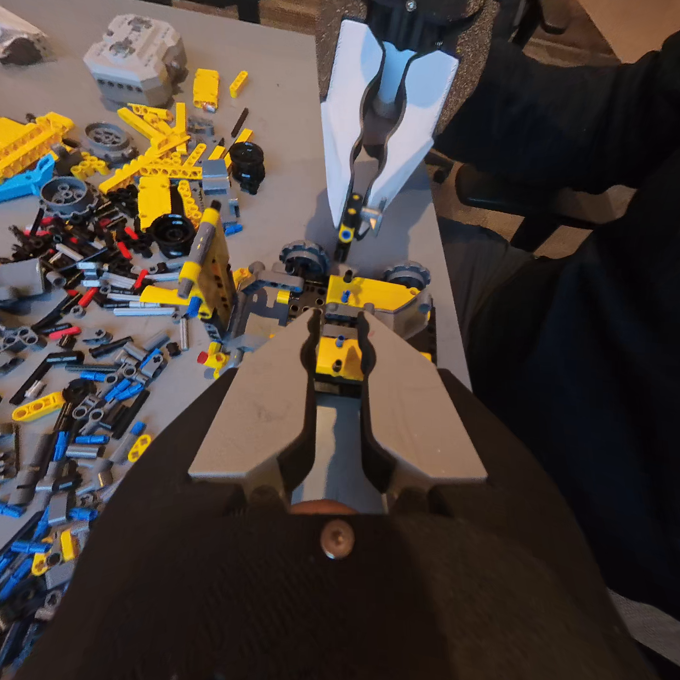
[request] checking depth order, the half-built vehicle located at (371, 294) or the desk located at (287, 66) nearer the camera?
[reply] half-built vehicle
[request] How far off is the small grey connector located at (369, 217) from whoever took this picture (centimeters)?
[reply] 14.9
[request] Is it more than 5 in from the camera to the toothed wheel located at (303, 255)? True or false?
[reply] true
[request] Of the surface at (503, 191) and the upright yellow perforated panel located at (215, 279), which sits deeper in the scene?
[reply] surface at (503, 191)
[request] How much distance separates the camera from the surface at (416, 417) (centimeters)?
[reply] 7.7
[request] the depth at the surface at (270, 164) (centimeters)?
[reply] 28.6
